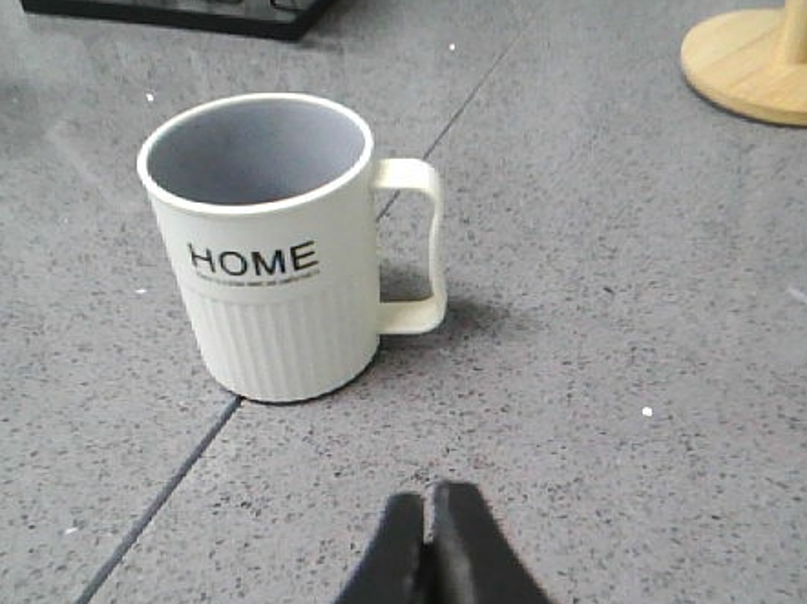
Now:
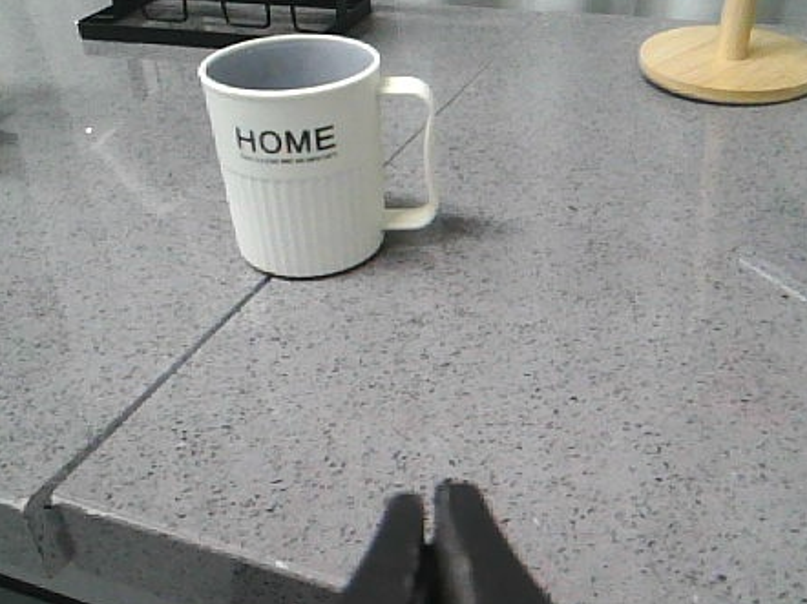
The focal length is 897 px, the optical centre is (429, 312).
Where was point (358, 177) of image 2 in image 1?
[348, 291]
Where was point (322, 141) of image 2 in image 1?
[299, 259]
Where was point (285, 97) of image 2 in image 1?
[250, 214]
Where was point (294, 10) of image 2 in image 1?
out of view
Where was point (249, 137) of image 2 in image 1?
[206, 256]
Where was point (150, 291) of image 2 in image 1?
[93, 420]
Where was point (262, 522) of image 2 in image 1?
out of view
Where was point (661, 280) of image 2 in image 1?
[723, 412]
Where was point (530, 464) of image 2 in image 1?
out of view
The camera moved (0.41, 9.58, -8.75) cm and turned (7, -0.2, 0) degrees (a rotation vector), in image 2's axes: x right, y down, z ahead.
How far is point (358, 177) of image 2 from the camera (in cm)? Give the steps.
Match in image 1: (348, 291)
Lens distortion: small
Without the rotation = (348, 291) rotated by (-7, 0.2, 0) degrees = (351, 401)
Parallax in y = 401 - 177 = 224 px
Pixels from centre = 401 - 312 = 89 px
Depth = (focal length × move down - pixels from centre × move ahead) / parallax = (897 × 9.58 - 89 × (-8.75)) / 224 = (8593.26 - (-778.75)) / 224 = 9372.01 / 224 = 41.8 cm
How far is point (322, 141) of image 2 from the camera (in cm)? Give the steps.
Match in image 1: (299, 259)
Lens distortion: small
Without the rotation = (299, 259) rotated by (-7, 0.2, 0) degrees = (302, 369)
Parallax in y = 369 - 141 = 228 px
Pixels from centre = 369 - 312 = 57 px
Depth = (focal length × move down - pixels from centre × move ahead) / parallax = (897 × 9.58 - 57 × (-8.75)) / 228 = (8593.26 - (-498.75)) / 228 = 9092.01 / 228 = 39.9 cm
